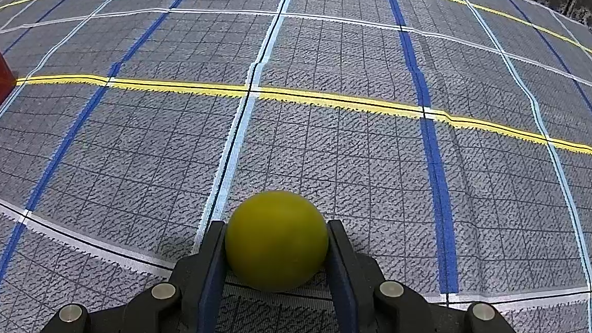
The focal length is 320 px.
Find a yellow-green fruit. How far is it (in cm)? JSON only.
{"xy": [277, 232], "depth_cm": 9.6}
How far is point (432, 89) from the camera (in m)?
0.186
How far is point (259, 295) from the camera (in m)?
0.112
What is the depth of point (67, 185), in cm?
14.4
